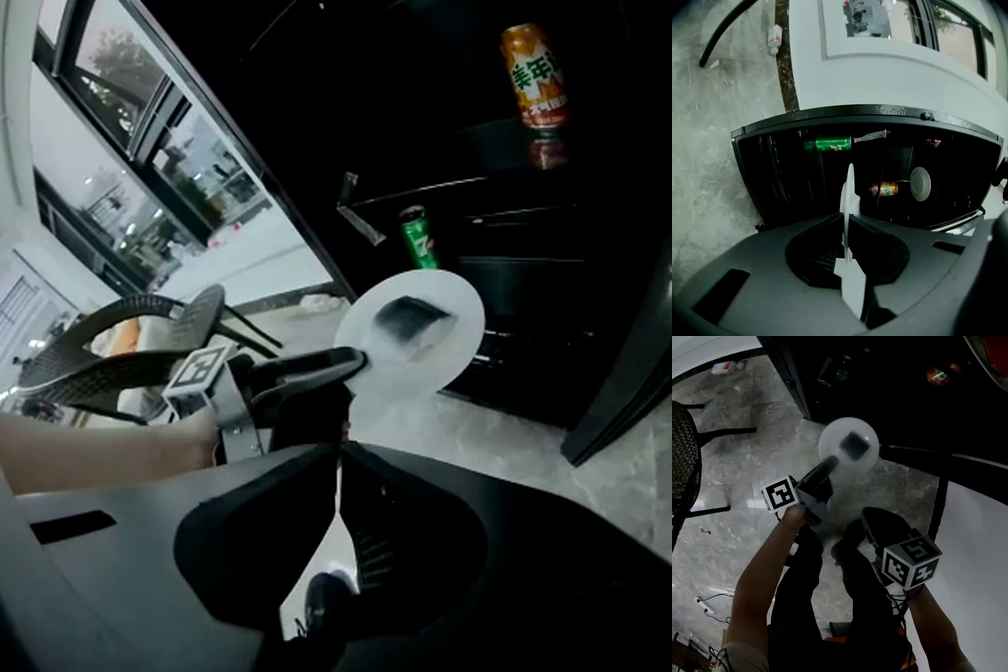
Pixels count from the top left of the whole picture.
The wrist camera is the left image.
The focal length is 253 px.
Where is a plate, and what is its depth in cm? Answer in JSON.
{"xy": [444, 345], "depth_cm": 19.9}
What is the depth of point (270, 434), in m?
0.18
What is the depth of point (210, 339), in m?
0.51
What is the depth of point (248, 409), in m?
0.19
